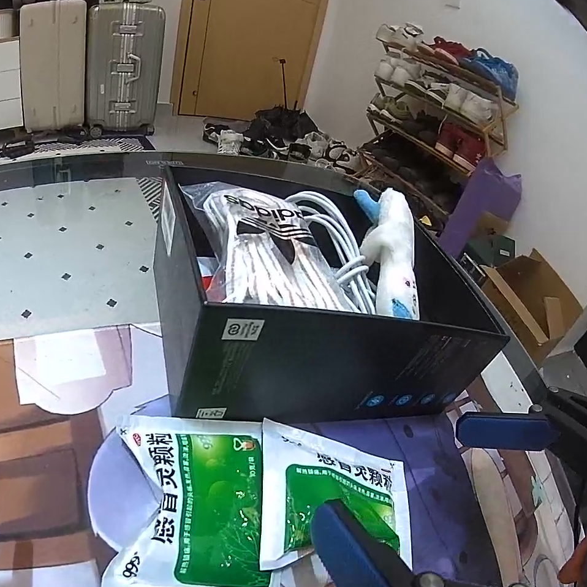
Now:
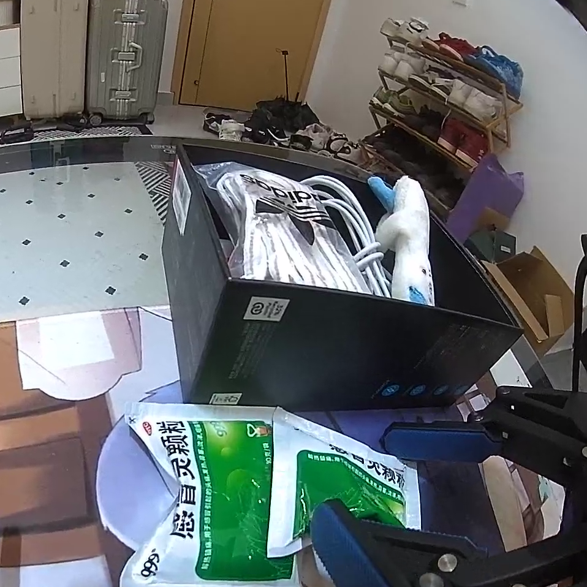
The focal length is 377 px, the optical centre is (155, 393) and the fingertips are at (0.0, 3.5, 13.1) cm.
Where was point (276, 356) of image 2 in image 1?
[258, 372]
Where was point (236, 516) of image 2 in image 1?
[216, 525]
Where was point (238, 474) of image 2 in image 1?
[220, 485]
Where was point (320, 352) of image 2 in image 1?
[301, 367]
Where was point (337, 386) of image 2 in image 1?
[322, 399]
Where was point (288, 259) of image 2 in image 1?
[268, 279]
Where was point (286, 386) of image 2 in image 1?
[271, 400]
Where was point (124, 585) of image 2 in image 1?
[107, 584]
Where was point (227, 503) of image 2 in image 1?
[208, 512]
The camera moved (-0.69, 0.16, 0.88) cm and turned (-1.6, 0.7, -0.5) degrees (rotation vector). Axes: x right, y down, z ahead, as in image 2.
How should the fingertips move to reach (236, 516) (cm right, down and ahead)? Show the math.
In image 1: (216, 525)
Lens distortion: small
Corrected for the turn = (216, 525) rotated by (1.6, -0.7, 0.5) degrees = (210, 514)
Disparity in x = 210 - 236 = -26 px
Pixels from centre = 210 - 155 = 55 px
Depth = (focal length × move right - pixels from centre × move ahead) / disparity = (377 × (-0.69) - 55 × 0.88) / (-26) = (-260.13 - 48.4) / (-26) = -308.53 / (-26) = 11.9 cm
Right of the camera ≈ 2.7 cm
Down from the camera ≈ 4.1 cm
From the fingertips = (right, down, depth) - fingertips = (2.7, 4.1, 11.9) - (0.0, 3.5, 13.1) = (2.7, 0.6, -1.2) cm
Between the fingers? maybe
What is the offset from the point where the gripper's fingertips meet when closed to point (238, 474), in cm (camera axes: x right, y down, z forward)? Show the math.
In image 1: (220, 485)
Lens distortion: small
Corrected for the turn = (220, 485) rotated by (1.6, -0.7, 0.5) degrees = (214, 474)
Disparity in x = 214 - 238 = -24 px
Pixels from centre = 214 - 155 = 59 px
Depth = (focal length × move right - pixels from centre × move ahead) / disparity = (377 × (-0.69) - 59 × 0.88) / (-24) = (-260.13 - 51.92) / (-24) = -312.05 / (-24) = 13.0 cm
Right of the camera = (x - centre x) × depth / focal length = (238 - 155) × 13.0 / 377 = 2.9 cm
Down from the camera = (y - centre y) × depth / focal length = (474 - 393) × 13.0 / 377 = 2.8 cm
From the fingertips = (right, down, depth) - fingertips = (2.9, 2.8, 13.0) - (0.0, 3.5, 13.1) = (2.9, -0.7, -0.1) cm
Between the fingers? maybe
